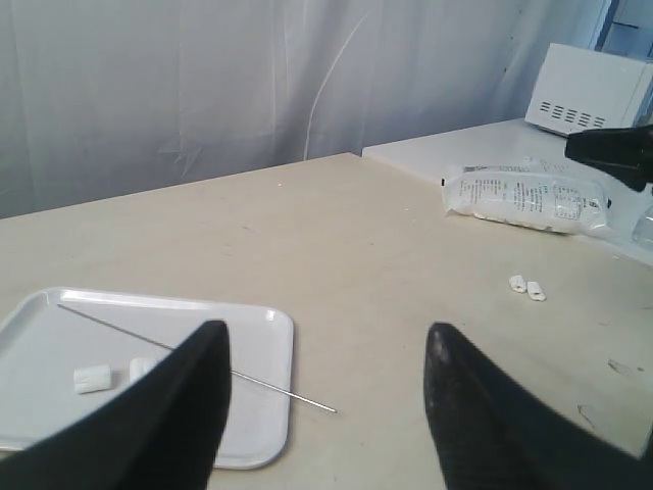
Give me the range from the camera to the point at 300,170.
97.1 centimetres from the camera.
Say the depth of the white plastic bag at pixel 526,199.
84.1 centimetres or so.
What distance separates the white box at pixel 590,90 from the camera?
Maybe 144.1 centimetres.
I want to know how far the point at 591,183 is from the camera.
Roughly 88.8 centimetres from the viewpoint.
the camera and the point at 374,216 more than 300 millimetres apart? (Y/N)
Y
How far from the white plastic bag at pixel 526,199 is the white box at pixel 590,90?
They're about 80.3 centimetres apart.
